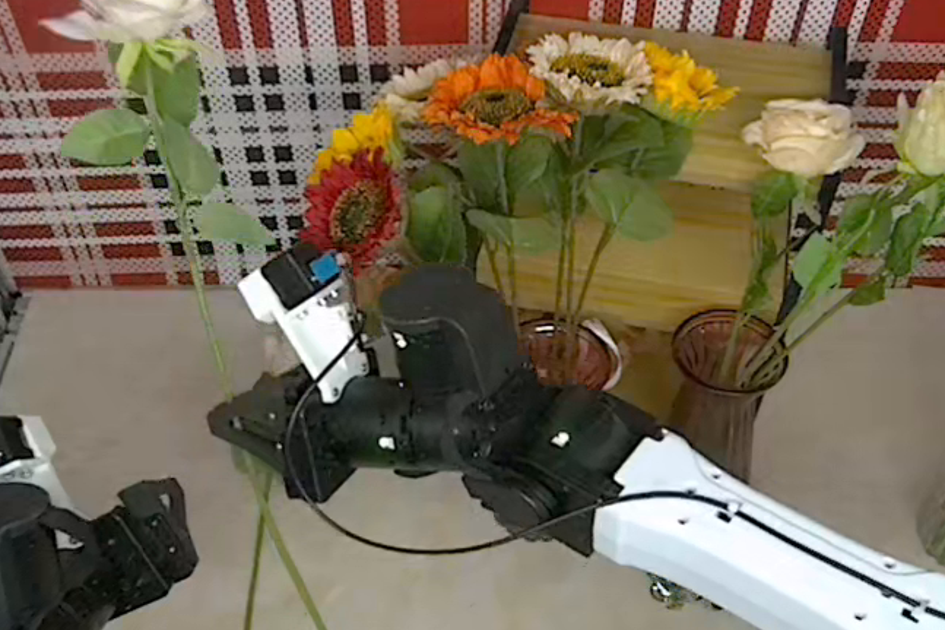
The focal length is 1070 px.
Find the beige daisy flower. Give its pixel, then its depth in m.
(602, 79), 0.749 m
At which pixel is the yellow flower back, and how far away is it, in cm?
(374, 126), 75.4 cm
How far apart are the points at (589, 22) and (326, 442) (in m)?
0.566
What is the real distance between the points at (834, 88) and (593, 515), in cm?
50.3
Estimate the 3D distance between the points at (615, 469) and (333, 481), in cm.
18.7
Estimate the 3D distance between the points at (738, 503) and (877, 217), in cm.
32.9
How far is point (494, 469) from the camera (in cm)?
58.1
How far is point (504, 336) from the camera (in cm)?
57.5
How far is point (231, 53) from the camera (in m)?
1.048
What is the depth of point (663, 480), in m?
0.549
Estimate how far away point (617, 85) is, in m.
0.744
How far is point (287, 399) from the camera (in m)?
0.649
